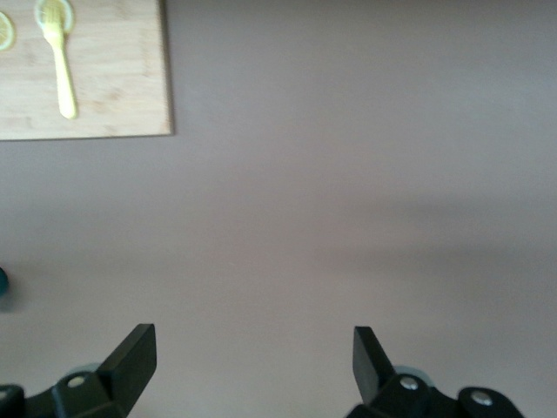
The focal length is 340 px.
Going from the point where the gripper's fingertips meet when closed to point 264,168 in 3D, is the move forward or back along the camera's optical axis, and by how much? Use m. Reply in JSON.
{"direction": "forward", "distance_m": 0.379}

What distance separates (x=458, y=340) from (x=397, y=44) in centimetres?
49.4

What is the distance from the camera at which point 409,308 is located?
571 mm

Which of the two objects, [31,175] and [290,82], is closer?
[290,82]

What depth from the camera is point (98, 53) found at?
0.515m

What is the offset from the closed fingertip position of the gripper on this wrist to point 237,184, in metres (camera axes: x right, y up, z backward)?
(-0.060, 0.103, -0.388)

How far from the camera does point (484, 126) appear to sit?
0.503 metres

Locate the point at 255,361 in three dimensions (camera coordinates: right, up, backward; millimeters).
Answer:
(-46, -278, -617)

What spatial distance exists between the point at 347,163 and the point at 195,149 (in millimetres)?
245

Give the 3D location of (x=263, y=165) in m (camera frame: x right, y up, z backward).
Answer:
(-0.028, 0.071, -0.542)

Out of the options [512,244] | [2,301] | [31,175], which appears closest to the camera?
[512,244]

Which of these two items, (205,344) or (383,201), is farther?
(205,344)

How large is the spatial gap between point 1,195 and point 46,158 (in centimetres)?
11.4

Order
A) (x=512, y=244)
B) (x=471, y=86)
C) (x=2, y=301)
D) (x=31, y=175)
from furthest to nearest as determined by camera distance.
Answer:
(x=2, y=301) → (x=31, y=175) → (x=512, y=244) → (x=471, y=86)

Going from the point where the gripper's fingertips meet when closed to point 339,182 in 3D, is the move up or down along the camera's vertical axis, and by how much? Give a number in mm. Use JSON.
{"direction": "up", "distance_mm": 104}

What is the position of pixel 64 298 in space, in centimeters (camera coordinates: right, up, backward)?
(-40.2, -16.4, -62.1)

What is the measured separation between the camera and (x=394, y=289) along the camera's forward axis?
56.7cm

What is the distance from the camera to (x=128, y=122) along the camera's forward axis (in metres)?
0.532

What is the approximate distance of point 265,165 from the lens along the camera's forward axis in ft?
1.779

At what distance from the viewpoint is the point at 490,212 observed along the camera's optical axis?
0.528 meters

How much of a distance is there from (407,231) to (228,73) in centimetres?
37.8

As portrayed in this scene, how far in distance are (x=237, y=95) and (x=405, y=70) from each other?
255 mm

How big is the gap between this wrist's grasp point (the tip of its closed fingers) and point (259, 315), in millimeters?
452

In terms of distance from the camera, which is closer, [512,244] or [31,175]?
[512,244]

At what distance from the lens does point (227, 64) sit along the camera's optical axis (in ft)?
1.689

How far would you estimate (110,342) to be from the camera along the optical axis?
63.3 centimetres

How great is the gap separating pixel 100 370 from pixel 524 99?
0.606 meters
